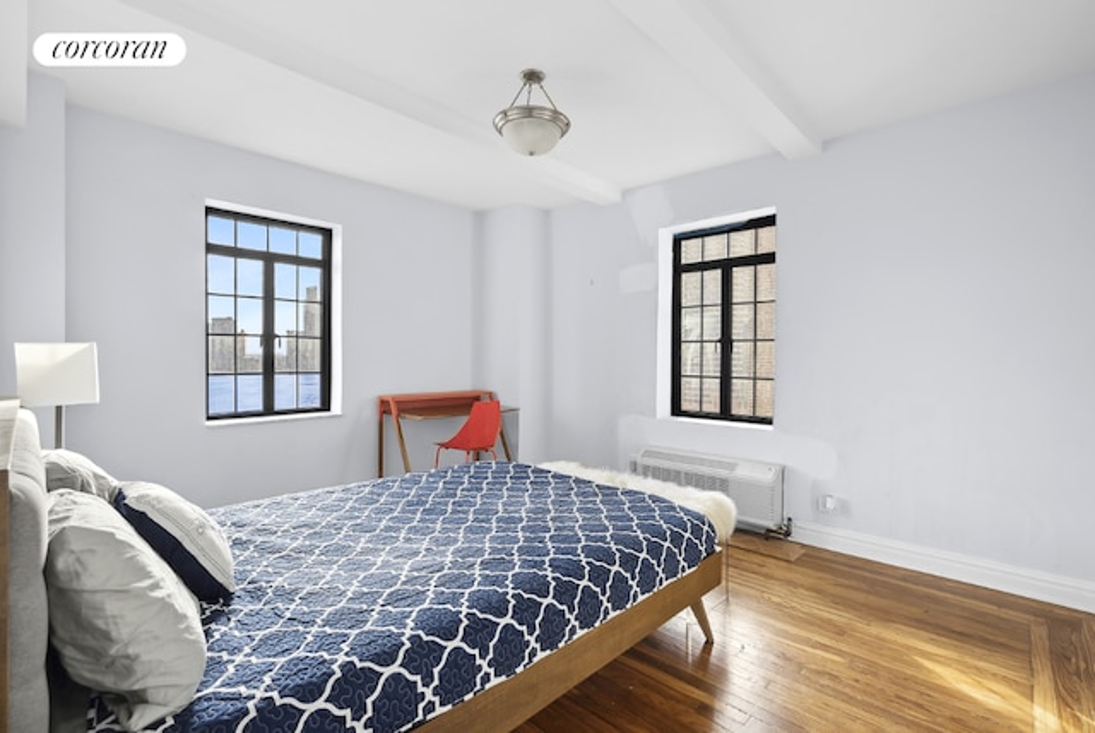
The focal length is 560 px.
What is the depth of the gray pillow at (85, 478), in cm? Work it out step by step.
Opposite edges: (44, 469), (119, 482)
True size ≈ 22.0 cm
Size in pixels = sqrt((119 - 44)^2 + (482 - 469)^2) = 76 px
Distance from the camera = focal length * true size / size in pixels = 560 * 22.0 / 76 = 162.1 cm
